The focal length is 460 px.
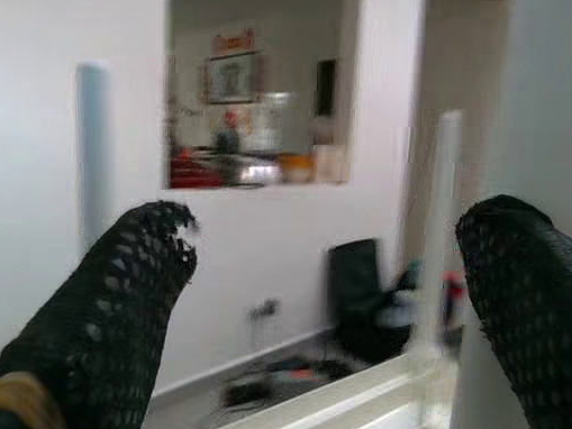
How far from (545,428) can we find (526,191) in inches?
1.76

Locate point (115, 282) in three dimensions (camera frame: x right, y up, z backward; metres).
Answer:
(-0.027, -0.011, -0.072)

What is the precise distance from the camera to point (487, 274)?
0.086 metres

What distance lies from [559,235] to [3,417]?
88 mm

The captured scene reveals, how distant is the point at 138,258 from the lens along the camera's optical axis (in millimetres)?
78

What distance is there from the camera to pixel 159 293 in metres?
0.081

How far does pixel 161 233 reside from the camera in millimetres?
87

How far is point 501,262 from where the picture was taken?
8.2 centimetres

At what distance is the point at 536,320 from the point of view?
0.231 feet

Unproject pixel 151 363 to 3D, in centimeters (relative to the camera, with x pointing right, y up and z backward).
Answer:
(-2.2, -2.5, -7.5)

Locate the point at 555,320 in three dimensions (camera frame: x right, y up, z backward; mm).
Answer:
(39, -16, -66)

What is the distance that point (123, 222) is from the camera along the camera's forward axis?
3.35 inches

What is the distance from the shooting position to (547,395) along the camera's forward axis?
0.222 feet

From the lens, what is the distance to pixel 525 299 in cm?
7.4

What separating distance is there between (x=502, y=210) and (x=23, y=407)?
8.5 cm
